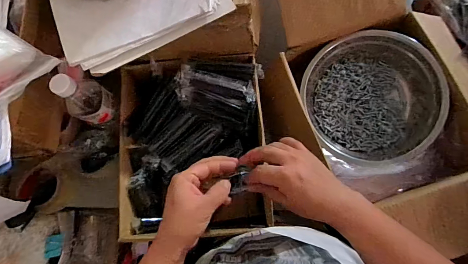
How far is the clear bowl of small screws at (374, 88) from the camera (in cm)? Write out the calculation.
Edges: (300, 95), (449, 95)
Real span: about 29.2 cm
Span in the image = 449 - 300 = 149 px
Focal length: about 310 px
Distance from the camera = focal length * real span / span in the image = 310 * 29.2 / 149 = 60.8 cm
